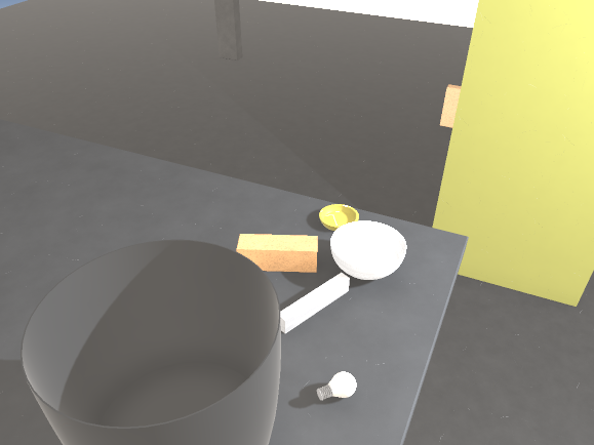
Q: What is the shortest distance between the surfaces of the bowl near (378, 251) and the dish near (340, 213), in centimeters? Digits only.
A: 3.7
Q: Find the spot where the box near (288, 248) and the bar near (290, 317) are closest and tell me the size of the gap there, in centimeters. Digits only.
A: 4.2
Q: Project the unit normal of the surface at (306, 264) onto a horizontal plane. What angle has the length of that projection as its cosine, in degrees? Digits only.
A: 0
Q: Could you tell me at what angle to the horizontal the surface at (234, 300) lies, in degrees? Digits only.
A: 87
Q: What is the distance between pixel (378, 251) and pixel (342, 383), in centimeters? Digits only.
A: 26.4
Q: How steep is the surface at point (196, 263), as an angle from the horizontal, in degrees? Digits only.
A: 89
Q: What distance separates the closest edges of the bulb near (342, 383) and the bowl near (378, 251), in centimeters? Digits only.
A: 15.8
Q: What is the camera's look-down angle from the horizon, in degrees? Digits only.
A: 36
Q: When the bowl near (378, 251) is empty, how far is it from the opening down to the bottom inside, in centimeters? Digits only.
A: 4.2
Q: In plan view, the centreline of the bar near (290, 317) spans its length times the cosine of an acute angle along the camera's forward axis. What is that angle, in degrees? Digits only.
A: 48
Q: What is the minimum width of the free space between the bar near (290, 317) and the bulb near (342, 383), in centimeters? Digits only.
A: 9.7
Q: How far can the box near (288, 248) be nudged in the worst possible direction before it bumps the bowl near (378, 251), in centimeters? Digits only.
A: 1.9
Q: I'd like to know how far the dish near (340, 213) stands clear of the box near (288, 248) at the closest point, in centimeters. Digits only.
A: 6.5
